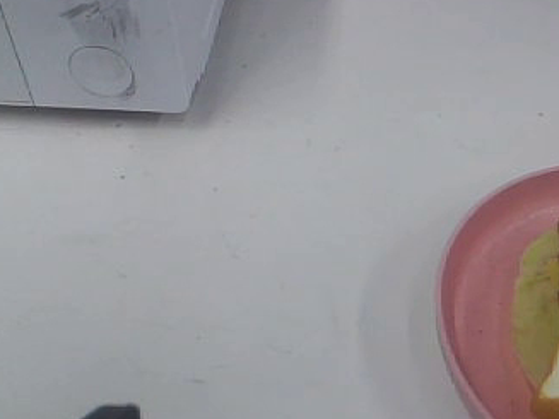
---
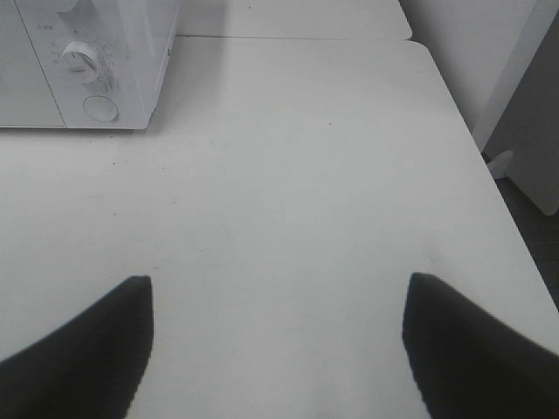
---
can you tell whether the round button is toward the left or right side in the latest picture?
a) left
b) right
a
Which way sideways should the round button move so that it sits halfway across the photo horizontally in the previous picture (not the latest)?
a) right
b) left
a
